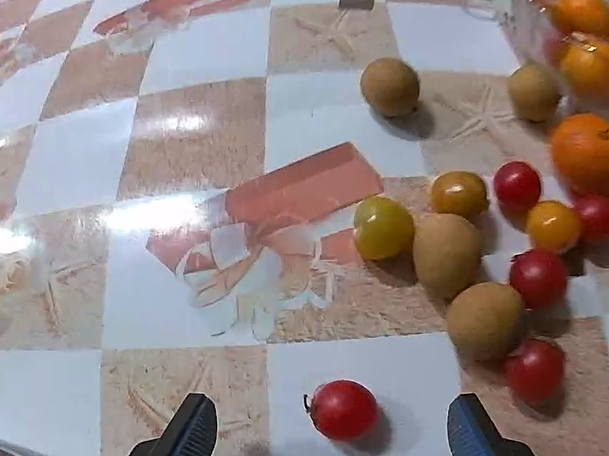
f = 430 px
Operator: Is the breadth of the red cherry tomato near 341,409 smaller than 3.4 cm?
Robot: Yes.
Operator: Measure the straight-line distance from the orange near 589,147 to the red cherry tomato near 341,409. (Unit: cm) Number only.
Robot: 13.7
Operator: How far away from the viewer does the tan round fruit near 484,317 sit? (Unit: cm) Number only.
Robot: 12.7
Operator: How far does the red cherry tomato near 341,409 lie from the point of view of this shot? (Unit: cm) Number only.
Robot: 12.6
